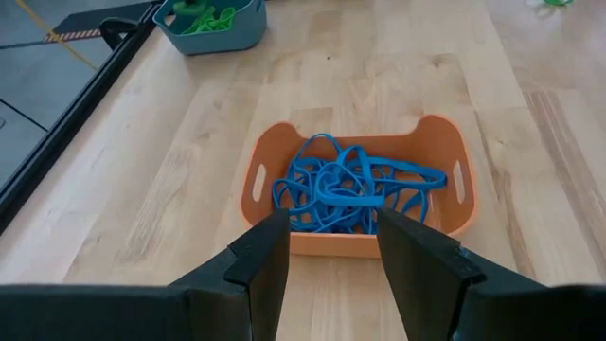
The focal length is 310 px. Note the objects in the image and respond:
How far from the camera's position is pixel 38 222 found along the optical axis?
0.33 meters

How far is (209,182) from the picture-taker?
0.31 metres

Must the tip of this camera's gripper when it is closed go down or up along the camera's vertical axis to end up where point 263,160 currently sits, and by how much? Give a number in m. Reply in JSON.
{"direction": "up", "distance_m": 0.030}

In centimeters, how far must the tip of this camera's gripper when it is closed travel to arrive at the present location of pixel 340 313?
13.3

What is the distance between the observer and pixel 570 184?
23.6 cm

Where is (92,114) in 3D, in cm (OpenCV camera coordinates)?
(-30.1, -8.4, 43.0)

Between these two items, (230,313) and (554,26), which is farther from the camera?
(554,26)

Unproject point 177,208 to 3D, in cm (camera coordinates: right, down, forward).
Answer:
(-12.5, 3.4, 29.9)

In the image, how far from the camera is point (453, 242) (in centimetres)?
7.8

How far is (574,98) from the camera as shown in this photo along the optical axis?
283 mm

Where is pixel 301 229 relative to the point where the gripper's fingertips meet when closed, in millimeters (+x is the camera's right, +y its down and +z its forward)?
(-13, 23, 122)

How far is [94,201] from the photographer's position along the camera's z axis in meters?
0.33

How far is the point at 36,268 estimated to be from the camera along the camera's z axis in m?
0.29

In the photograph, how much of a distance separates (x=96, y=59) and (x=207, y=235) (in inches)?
113.48

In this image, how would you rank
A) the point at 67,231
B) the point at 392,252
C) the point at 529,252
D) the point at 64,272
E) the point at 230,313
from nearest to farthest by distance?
the point at 230,313, the point at 392,252, the point at 529,252, the point at 64,272, the point at 67,231

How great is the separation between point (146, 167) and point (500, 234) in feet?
1.14

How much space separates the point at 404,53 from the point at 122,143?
0.36 m

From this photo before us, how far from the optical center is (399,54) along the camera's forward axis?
1.218 ft

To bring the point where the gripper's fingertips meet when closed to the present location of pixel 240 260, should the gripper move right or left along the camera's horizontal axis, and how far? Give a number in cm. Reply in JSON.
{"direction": "left", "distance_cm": 2.4}

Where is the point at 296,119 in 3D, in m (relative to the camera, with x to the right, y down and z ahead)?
(-0.010, -0.059, 0.339)

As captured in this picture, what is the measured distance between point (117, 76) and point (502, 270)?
1.836ft

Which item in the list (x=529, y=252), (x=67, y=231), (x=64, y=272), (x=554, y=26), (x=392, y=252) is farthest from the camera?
(x=554, y=26)

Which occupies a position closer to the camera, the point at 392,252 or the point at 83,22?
the point at 392,252

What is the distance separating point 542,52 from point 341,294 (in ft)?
1.09

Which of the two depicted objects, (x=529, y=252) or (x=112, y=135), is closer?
(x=529, y=252)

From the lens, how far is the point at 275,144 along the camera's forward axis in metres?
0.26

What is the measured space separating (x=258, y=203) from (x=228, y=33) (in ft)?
0.96
